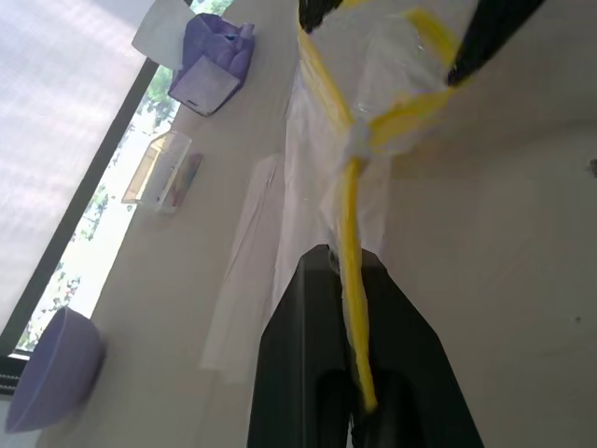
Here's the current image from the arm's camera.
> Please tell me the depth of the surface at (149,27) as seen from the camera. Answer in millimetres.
449
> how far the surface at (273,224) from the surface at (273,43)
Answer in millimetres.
288
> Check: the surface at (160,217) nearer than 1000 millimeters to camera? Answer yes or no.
Yes.
